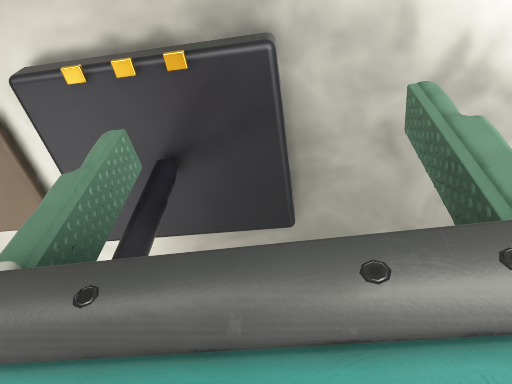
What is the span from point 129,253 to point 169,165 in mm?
75

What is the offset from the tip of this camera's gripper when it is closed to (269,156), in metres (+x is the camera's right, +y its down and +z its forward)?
(0.006, 0.002, 0.091)

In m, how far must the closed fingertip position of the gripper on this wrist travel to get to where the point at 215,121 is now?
0.083

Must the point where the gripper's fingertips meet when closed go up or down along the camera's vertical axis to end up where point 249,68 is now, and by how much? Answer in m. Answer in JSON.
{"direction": "up", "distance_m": 0.043}

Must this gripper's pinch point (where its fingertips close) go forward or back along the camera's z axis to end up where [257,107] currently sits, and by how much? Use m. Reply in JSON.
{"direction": "forward", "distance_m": 0.070}

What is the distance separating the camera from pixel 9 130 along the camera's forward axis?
26.3cm

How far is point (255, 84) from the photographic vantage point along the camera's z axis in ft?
0.693

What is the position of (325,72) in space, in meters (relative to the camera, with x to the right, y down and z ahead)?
(0.043, -0.073, 0.227)

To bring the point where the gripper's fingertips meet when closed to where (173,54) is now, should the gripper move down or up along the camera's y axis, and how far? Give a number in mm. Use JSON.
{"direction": "up", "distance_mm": 49}

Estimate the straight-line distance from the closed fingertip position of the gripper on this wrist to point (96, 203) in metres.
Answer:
0.068

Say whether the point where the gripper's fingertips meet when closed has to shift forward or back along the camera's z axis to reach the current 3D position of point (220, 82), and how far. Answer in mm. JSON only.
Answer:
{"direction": "forward", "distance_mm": 61}

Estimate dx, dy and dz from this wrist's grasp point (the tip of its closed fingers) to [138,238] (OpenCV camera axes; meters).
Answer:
(-0.061, 0.049, 0.034)

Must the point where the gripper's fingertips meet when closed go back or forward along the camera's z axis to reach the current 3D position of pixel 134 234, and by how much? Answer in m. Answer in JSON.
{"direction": "forward", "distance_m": 0.036}

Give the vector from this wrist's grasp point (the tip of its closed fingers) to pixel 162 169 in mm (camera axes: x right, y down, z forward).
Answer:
(-61, 11, 80)

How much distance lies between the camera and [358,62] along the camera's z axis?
0.223m

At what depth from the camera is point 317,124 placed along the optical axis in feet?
0.819

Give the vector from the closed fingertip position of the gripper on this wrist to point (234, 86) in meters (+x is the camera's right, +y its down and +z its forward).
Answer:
(-0.015, -0.035, 0.062)

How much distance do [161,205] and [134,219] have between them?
0.020 m

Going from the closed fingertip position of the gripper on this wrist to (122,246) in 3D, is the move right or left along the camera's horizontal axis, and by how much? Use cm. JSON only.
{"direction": "left", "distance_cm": 6.7}
